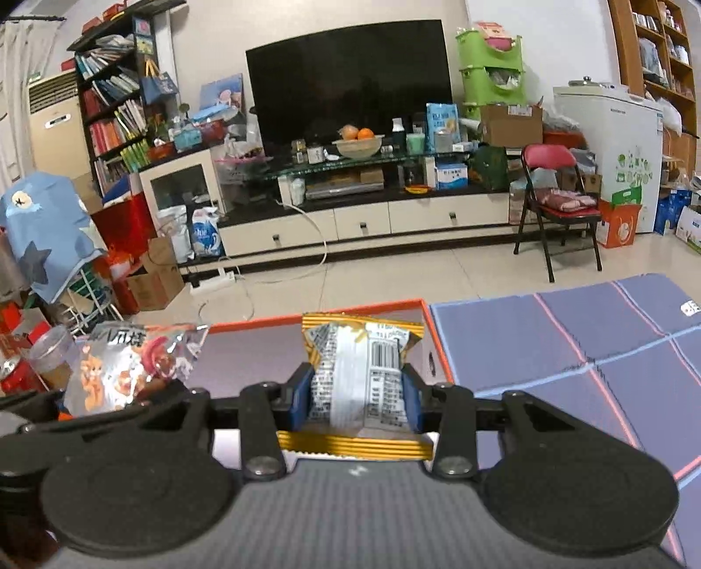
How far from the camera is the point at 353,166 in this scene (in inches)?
57.52

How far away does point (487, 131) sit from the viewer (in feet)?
4.463

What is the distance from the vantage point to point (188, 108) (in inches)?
58.36

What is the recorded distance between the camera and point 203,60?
60.14 inches

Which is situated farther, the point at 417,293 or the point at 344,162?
the point at 344,162

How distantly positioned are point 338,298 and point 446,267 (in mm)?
476

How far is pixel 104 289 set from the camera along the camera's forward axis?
116.6cm

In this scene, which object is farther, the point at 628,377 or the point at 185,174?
the point at 185,174

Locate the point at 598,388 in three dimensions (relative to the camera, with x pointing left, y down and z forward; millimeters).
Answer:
(-239, 99, 254)

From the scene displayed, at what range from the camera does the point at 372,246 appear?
146.8cm

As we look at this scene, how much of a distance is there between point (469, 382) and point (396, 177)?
51.87 inches

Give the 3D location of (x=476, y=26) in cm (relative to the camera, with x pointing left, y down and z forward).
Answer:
(-62.6, -144.4, 126.3)

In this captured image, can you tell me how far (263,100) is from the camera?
1.421 metres

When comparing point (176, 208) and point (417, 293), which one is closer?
point (417, 293)

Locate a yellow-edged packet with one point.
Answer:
(361, 381)

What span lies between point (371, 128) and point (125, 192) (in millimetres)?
1408

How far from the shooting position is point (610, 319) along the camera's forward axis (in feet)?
1.099

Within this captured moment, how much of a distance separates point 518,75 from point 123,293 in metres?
2.373
